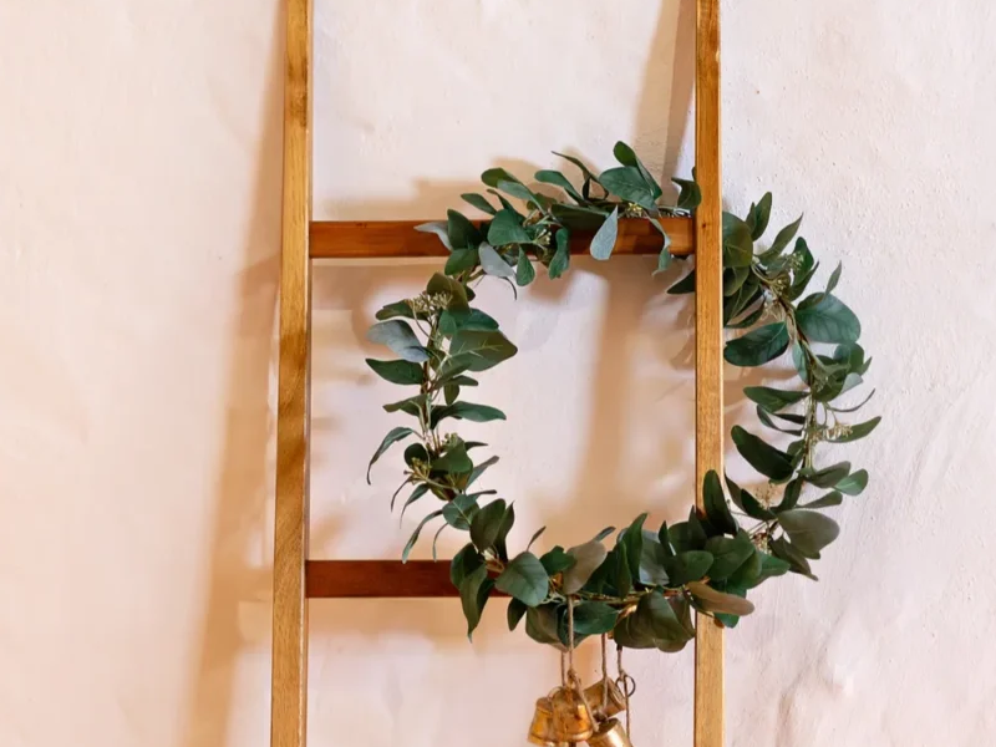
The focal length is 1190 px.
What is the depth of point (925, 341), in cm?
116.0
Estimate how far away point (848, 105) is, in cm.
115.5
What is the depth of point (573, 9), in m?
1.157
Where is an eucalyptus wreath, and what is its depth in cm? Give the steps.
Pixel: (635, 554)
Endpoints: (420, 229), (817, 554)
Apparent size = sqrt((817 - 420)**2 + (554 - 229)**2) = 513 px
True size ~ 46.0 cm
Depth = focal length * true size / apparent size = 1190 * 46.0 / 513 = 106.7 cm
